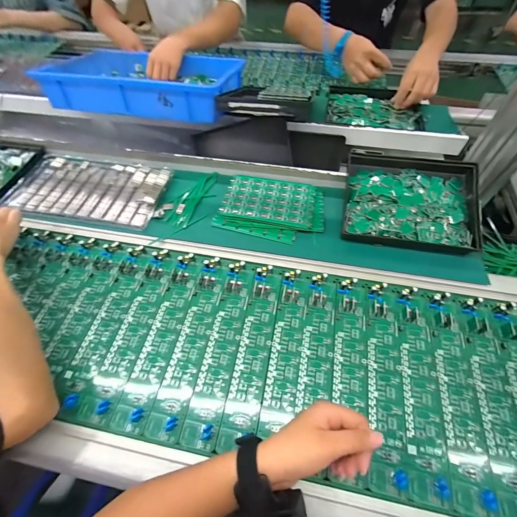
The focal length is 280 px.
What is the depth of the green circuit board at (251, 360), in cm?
42.0
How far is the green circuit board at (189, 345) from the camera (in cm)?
42.8
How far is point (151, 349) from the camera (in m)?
0.426
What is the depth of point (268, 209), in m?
0.538
